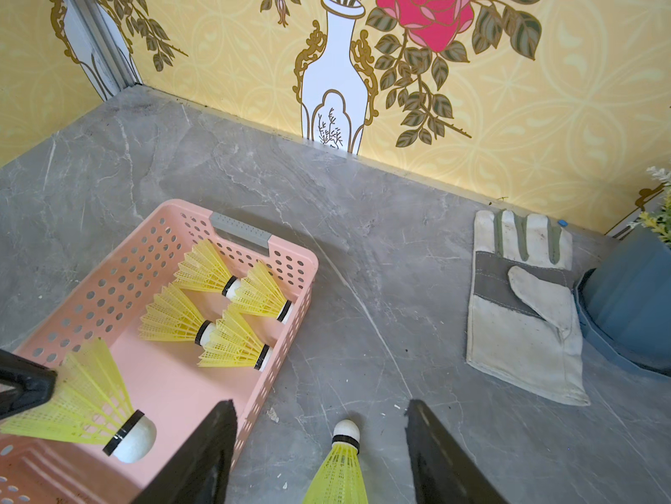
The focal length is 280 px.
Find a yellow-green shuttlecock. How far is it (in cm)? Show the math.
Location: (89, 413)
Endpoints: (54, 389), (130, 462)
Size in the image = sqrt((130 - 54)^2 + (462 - 389)^2) = 105 px
True size: about 6.3 cm
Distance from the camera = focal length * true size / size in the image = 280 * 6.3 / 105 = 16.8 cm
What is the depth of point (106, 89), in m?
0.664
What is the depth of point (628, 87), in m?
0.335
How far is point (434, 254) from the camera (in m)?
0.421
